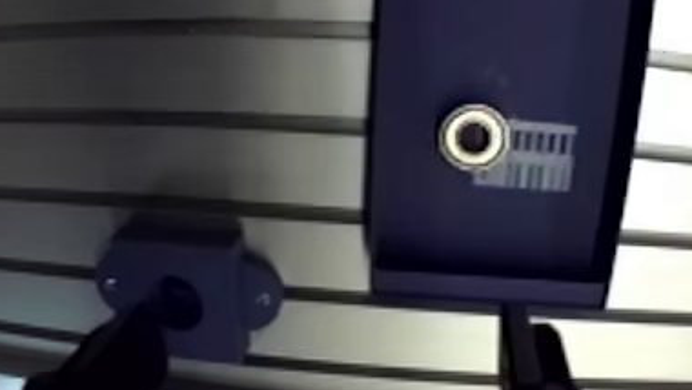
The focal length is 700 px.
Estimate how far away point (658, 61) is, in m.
0.344
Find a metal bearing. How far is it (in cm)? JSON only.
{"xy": [474, 133], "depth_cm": 34.9}
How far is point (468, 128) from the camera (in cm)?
34.9
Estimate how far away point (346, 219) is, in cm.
38.2
